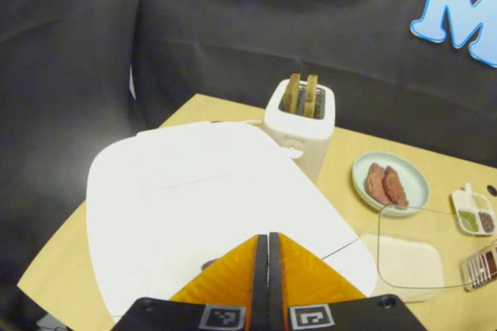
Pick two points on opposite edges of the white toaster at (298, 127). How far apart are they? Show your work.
Real span ≈ 12.9 cm
Opposite edges: (264, 116), (330, 137)
Span in the image = √((330 − 264)² + (137 − 116)²) = 69 px
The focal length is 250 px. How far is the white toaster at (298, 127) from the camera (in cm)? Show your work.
Distance from the camera = focal length × real span / span in the image = 250 × 12.9 / 69 = 46.7 cm
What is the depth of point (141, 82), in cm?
90.3
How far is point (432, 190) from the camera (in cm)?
54.5
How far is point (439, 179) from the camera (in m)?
0.58
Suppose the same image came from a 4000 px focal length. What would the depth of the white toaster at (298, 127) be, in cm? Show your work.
Distance from the camera = focal length × real span / span in the image = 4000 × 12.9 / 69 = 747.8 cm
